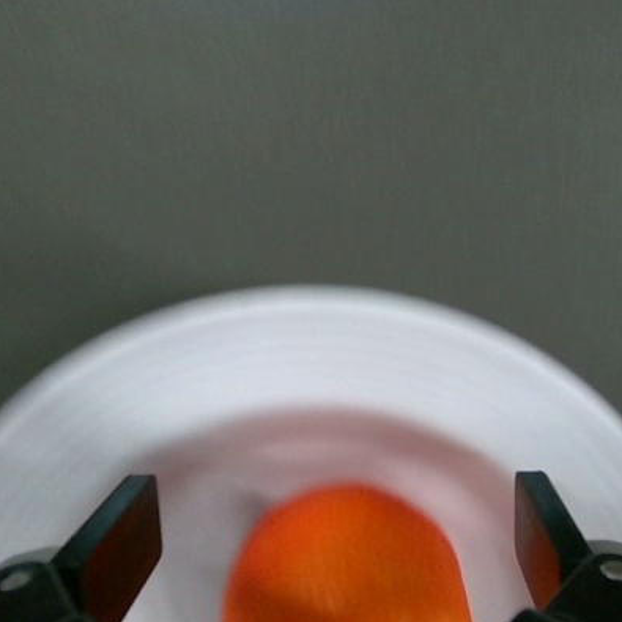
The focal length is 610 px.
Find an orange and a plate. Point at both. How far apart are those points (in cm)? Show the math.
Orange: at (350, 567), depth: about 14.7 cm
Plate: at (311, 355), depth: about 16.4 cm
Gap in the image plane: about 5.1 cm
Depth gap = 16.4 - 14.7 = 1.7 cm
Distance = sqrt(gap in the image plane^2 + depth gap^2) = sqrt(5.1^2 + 1.7^2) = 5.4 cm
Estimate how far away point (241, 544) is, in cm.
18.2
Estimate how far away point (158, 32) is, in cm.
17.4
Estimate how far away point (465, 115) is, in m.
0.179
